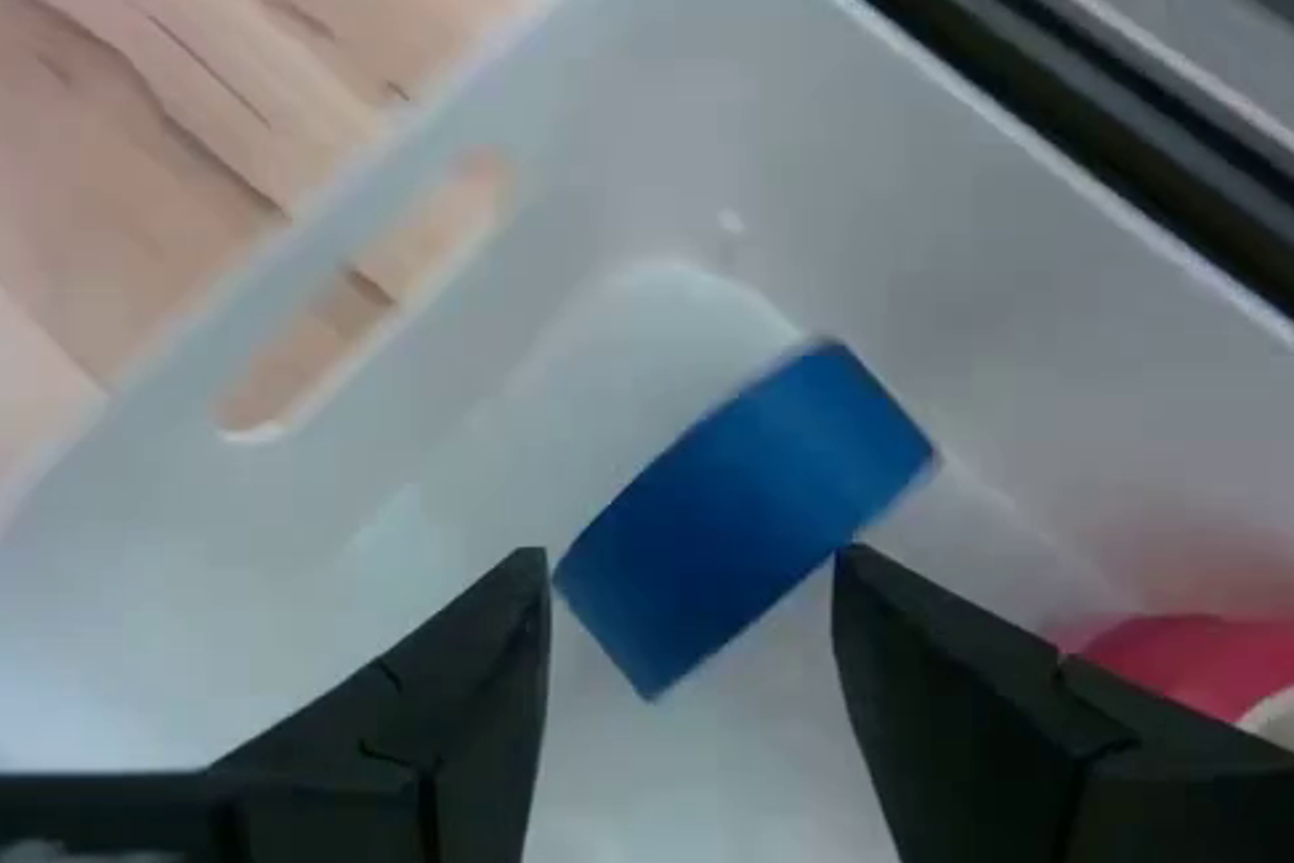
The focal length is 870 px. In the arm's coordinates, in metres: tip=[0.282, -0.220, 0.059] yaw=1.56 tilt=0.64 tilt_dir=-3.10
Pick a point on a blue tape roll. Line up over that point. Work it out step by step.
Blue tape roll: pixel (745, 521)
Going straight down, the gripper lands at: (714, 598)
Offset right in the image ~ 0.004 m
Offset up in the image ~ 0.010 m
Image right, in the arm's axes = (cos(yaw), sin(yaw)) = (cos(1.56), sin(1.56)) = (0.011, 1.000)
Image up, in the arm's axes = (-sin(yaw), cos(yaw)) = (-1.000, 0.011)
Move = offset right * image right + offset up * image up = 0.004 * (0.011, 1.000) + 0.010 * (-1.000, 0.011) = (-0.010, 0.004) m
Target = tip + move = (0.282, -0.220) + (-0.010, 0.004) = (0.272, -0.216) m
Distance to move = sqrt((-0.010)**2 + 0.004**2) = 0.011 m
Lined up before moving (within 0.02 m)? 0.011 < 0.02, so yes
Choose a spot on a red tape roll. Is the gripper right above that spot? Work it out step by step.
Red tape roll: pixel (1231, 678)
Going straight down, the gripper lands at: (714, 598)
Offset right in the image ~ 0.076 m
Offset up in the image ~ -0.010 m
Image right, in the arm's axes = (cos(yaw), sin(yaw)) = (cos(1.56), sin(1.56)) = (0.011, 1.000)
Image up, in the arm's axes = (-sin(yaw), cos(yaw)) = (-1.000, 0.011)
Move = offset right * image right + offset up * image up = 0.076 * (0.011, 1.000) + (-0.010) * (-1.000, 0.011) = (0.011, 0.076) m
Target = tip + move = (0.282, -0.220) + (0.011, 0.076) = (0.293, -0.144) m
Distance to move = sqrt(0.011**2 + 0.076**2) = 0.077 m
Lined up (within 0.02 m)? 0.077 >= 0.02, so no
